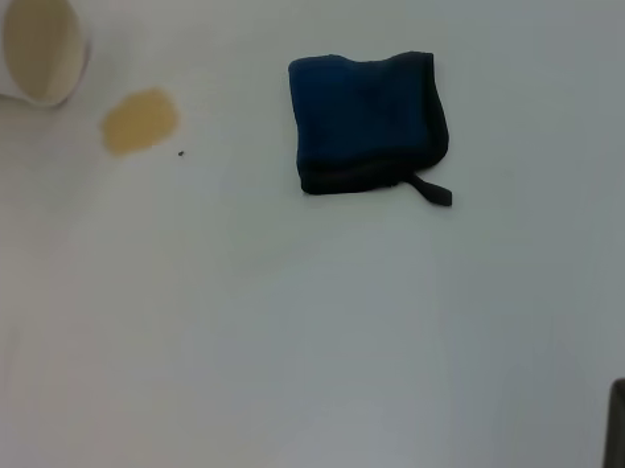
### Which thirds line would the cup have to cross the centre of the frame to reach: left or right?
right

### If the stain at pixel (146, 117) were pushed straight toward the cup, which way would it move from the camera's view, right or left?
left

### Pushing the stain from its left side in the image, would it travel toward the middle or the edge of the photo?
the middle

